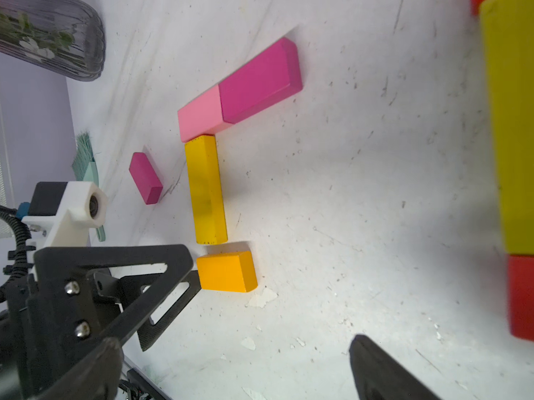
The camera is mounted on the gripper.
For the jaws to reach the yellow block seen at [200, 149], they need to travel 3cm to the left, 4cm up and 15cm forward.
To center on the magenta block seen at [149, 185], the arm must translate left.
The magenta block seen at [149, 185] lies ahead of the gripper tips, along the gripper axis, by 21cm.
